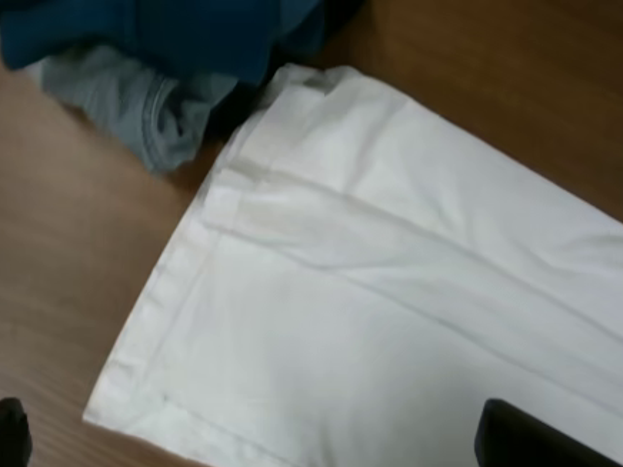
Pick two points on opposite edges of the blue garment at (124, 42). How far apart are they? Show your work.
Actual size ≈ 18.0 cm
Opposite edges: (0, 42), (322, 42)
Size in pixels = 322 - 0 = 322 px
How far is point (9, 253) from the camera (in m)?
0.329
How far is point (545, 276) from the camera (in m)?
0.360
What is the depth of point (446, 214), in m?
0.353
